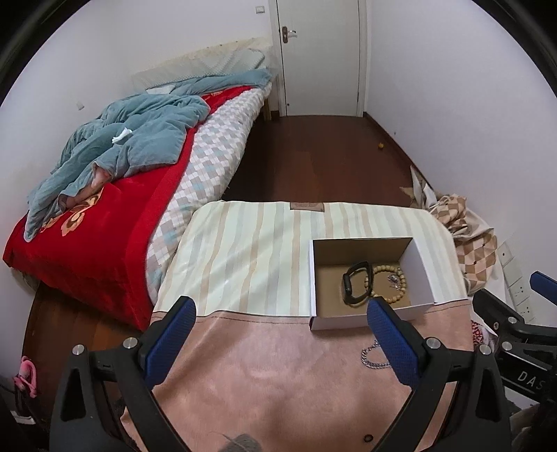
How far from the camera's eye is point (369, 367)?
244mm

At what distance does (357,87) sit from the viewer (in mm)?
1732

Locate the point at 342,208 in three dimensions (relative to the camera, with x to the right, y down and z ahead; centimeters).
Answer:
(13.4, -5.9, 44.5)

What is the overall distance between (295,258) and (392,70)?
1794 millimetres

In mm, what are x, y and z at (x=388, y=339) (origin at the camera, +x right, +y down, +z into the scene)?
(50, 47, 81)

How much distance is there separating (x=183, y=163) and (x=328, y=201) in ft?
2.61

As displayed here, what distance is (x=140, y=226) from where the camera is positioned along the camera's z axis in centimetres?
38.0

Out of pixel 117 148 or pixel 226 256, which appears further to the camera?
pixel 117 148

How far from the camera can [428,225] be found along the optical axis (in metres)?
0.39

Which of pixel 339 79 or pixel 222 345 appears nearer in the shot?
pixel 222 345

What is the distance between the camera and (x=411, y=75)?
92.9 centimetres

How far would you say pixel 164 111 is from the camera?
71.7cm

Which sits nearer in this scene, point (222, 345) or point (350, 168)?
point (222, 345)

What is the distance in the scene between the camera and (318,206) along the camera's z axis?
1.487 feet

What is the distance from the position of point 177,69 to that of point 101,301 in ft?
7.17

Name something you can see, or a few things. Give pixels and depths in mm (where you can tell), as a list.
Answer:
- white door [320, 56]: 1502 mm
- open white cardboard box [420, 267]: 276 mm
- small black ring [368, 437]
- wooden bead bracelet [401, 277]
- red cover [104, 222]: 398 mm
- black fitness band [354, 283]

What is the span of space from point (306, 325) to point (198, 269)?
0.21 meters

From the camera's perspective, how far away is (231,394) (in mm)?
232
